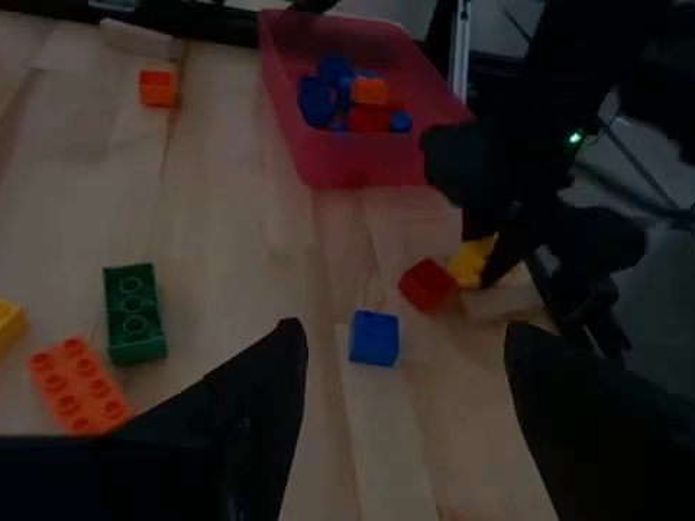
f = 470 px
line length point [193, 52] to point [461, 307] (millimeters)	450
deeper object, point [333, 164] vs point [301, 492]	point [333, 164]
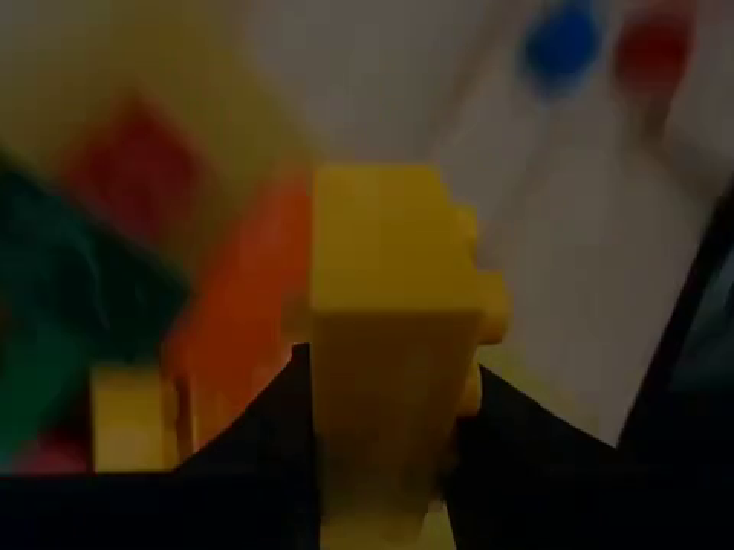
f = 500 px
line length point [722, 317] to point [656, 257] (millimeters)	56
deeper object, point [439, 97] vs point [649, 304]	point [649, 304]
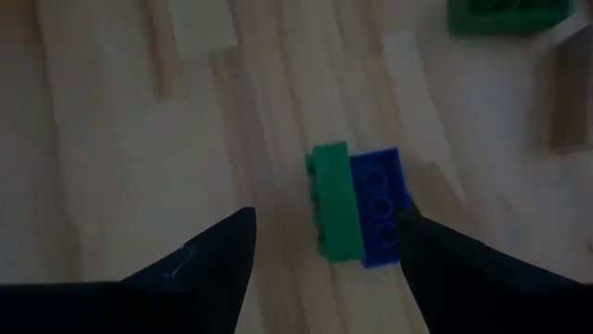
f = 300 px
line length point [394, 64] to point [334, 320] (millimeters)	173
